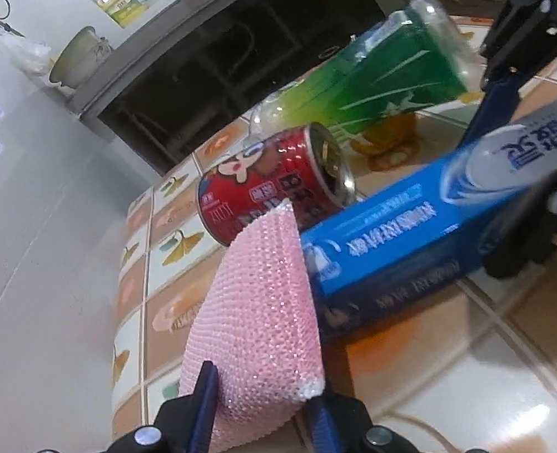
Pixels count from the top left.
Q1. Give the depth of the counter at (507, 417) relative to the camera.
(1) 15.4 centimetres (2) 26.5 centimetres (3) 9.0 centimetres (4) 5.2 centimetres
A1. (3) 9.0 centimetres

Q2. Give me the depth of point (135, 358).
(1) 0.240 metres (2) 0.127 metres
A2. (1) 0.240 metres

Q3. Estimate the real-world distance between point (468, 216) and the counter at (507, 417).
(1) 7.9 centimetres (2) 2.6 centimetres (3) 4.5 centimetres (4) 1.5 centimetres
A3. (1) 7.9 centimetres

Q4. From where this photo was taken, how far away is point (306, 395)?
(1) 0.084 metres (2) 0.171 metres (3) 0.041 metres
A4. (1) 0.084 metres

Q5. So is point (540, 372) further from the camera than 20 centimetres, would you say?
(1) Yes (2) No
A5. (2) No

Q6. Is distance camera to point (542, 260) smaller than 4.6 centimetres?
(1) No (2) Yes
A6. (1) No

